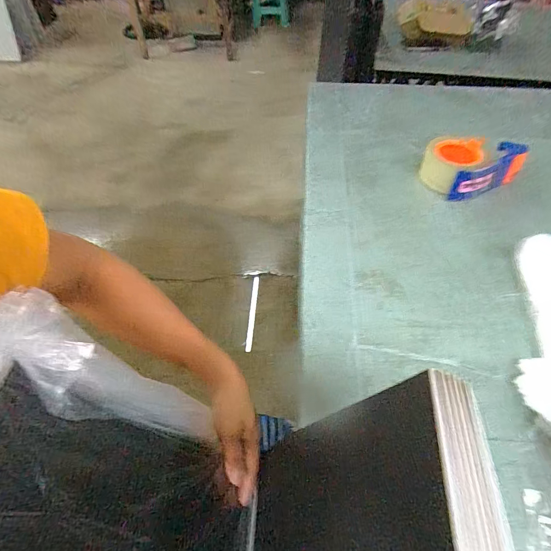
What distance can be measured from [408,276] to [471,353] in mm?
126

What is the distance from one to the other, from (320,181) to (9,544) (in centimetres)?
54.3

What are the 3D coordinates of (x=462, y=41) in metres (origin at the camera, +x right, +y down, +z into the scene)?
(0.823, -1.019, 1.393)

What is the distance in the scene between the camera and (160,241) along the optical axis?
6.679 feet

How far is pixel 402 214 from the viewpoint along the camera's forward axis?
0.509 meters

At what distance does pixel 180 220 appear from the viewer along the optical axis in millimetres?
1983

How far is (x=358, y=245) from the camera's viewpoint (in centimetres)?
47.7

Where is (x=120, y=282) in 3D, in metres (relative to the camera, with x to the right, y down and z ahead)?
(-0.159, 0.007, 0.371)

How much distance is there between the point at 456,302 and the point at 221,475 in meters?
0.342

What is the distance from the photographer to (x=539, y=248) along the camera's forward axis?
15.78 inches

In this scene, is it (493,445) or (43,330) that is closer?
(43,330)

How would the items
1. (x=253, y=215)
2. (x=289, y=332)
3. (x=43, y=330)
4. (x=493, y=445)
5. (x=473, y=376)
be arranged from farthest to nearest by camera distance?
1. (x=253, y=215)
2. (x=289, y=332)
3. (x=473, y=376)
4. (x=493, y=445)
5. (x=43, y=330)

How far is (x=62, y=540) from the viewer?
0.194m

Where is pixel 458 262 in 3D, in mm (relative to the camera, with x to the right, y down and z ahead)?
(259, -18, 442)

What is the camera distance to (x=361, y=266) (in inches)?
17.88

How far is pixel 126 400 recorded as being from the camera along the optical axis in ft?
0.732

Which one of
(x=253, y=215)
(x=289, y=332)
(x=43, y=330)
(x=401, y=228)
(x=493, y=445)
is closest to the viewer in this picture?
(x=43, y=330)

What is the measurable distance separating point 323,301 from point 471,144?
1.277 feet

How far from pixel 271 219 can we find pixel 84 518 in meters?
1.728

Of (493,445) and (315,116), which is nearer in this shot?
(493,445)

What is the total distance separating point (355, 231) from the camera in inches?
19.53

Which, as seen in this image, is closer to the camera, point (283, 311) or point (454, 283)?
point (454, 283)

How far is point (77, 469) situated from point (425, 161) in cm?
61.0
